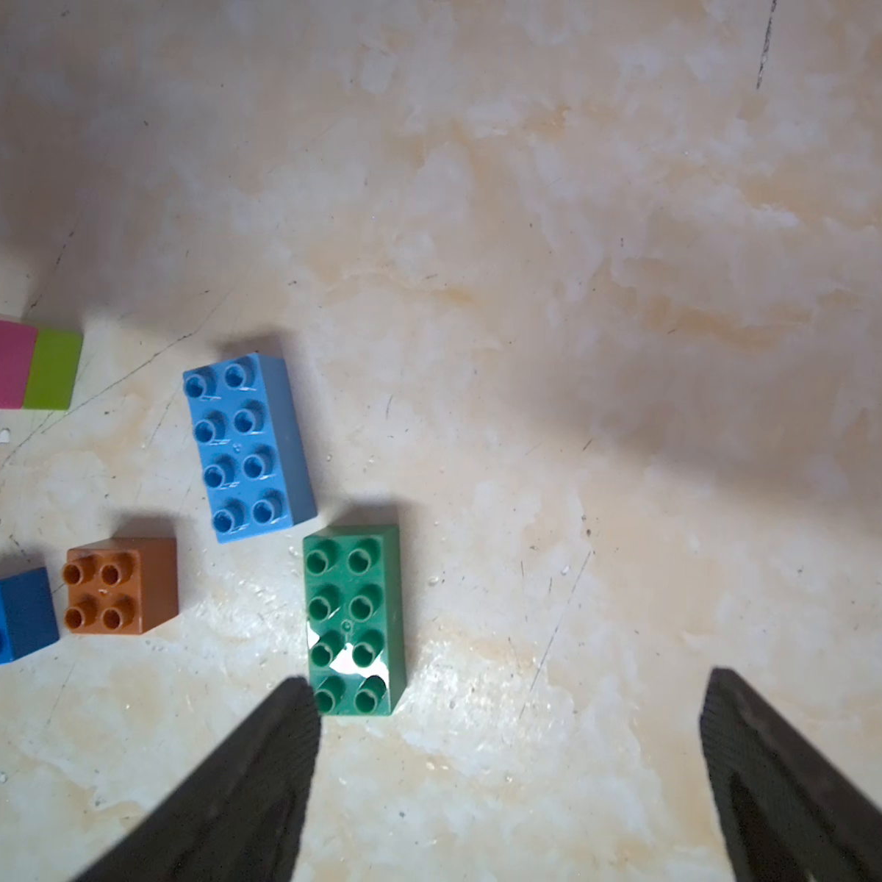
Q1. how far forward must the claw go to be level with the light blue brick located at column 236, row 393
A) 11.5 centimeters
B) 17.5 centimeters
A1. A

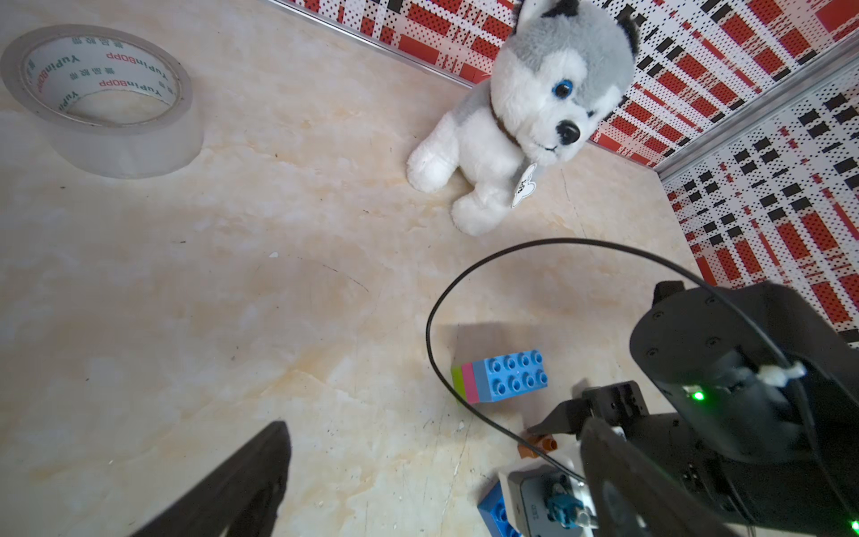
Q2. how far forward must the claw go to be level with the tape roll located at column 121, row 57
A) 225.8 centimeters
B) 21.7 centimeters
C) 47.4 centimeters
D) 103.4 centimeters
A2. B

